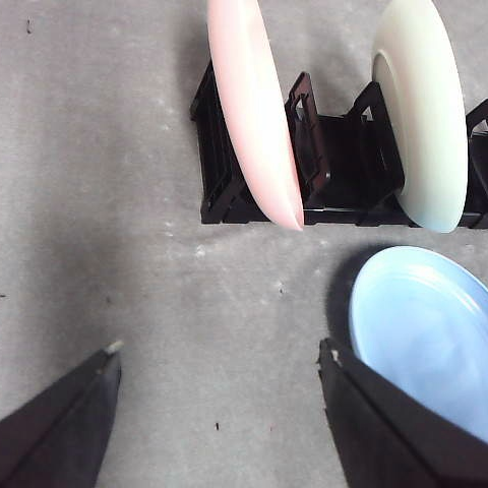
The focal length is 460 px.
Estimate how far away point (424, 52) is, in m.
0.308
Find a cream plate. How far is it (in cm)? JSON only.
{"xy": [422, 113], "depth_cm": 31.6}
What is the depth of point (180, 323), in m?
0.360
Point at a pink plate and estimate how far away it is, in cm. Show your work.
Location: (254, 113)
Opposite edges: (226, 121), (283, 108)
Apparent size = √((283 - 226)² + (121 - 108)²) = 58 px
True size ≈ 3.9 cm
Depth = focal length · true size / apparent size = 460 · 3.9 / 58 = 30.9 cm
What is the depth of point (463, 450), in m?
0.073
